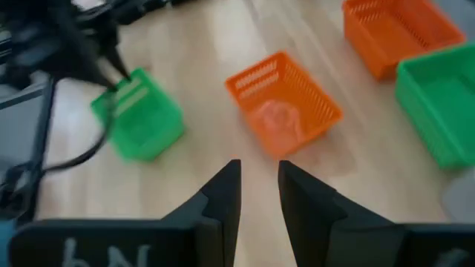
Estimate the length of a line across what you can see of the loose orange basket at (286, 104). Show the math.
Real size ~ 12.1 cm
Opposite edges: (248, 124), (313, 80)
Size in the image = sqrt((313 - 248)**2 + (124 - 80)**2) = 78 px
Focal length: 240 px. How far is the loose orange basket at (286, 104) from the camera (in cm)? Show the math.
Distance from the camera = focal length * real size / size in the image = 240 * 12.1 / 78 = 37.2 cm
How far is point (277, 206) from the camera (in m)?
0.348
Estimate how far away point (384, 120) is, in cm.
36.7
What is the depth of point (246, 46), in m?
0.486
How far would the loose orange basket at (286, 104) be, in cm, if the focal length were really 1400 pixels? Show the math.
Distance from the camera = focal length * real size / size in the image = 1400 * 12.1 / 78 = 217.2 cm
